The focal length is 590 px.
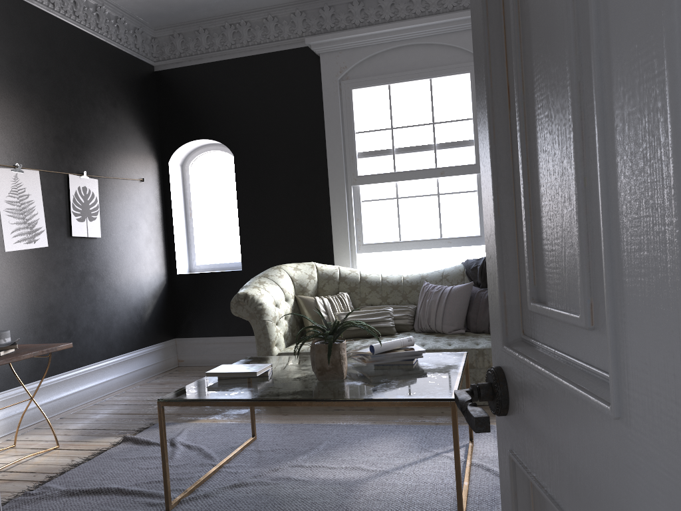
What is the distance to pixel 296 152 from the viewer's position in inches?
255

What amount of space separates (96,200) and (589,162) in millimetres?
5762

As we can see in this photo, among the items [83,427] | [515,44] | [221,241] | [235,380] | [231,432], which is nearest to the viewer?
[515,44]

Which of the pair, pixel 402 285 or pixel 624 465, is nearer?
pixel 624 465

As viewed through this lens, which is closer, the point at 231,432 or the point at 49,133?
the point at 231,432

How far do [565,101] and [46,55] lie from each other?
18.4 ft

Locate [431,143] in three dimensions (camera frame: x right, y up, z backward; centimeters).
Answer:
(93, 127, -603)

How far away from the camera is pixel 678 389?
44cm

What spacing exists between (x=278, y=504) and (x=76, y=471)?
1467 mm

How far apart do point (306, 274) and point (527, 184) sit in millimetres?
4856

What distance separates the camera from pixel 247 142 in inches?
261

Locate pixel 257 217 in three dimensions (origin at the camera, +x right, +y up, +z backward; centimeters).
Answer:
(-94, 56, -664)

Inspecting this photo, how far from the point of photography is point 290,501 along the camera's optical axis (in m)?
2.93

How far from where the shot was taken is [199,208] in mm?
7196

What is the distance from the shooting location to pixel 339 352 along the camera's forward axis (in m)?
3.02

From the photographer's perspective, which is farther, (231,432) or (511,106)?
(231,432)

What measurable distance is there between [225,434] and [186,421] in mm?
577

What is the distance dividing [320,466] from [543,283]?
284 cm

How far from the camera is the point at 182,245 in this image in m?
7.09

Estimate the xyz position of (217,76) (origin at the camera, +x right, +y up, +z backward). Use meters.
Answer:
(-1.39, 2.17, -6.69)

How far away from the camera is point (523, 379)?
0.83 meters

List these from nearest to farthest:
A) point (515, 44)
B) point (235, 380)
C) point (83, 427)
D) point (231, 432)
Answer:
1. point (515, 44)
2. point (235, 380)
3. point (231, 432)
4. point (83, 427)

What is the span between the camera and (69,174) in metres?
5.38
